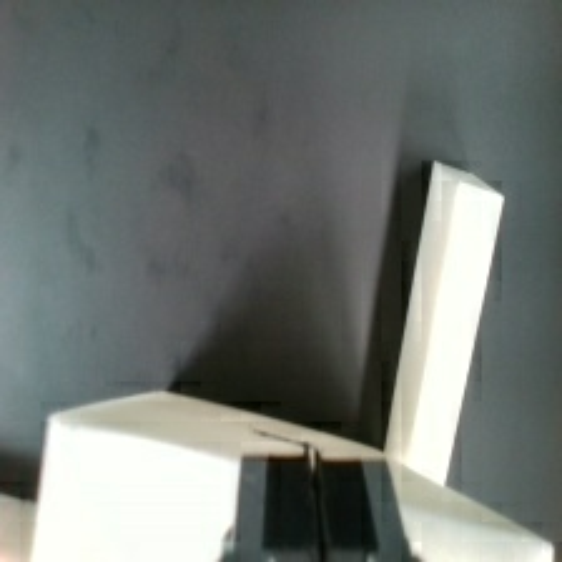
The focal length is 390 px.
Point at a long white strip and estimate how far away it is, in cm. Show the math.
Pixel: (460, 219)
Edges: (408, 317), (475, 330)
Span in pixels = √((475 − 408)² + (330 − 317)²) = 68 px
True span ≈ 3.3 cm
Distance from the camera = focal length × true span / span in pixels = 390 × 3.3 / 68 = 18.9 cm
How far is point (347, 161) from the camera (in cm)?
19.9
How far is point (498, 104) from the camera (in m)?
0.196
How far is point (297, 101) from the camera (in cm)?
19.3
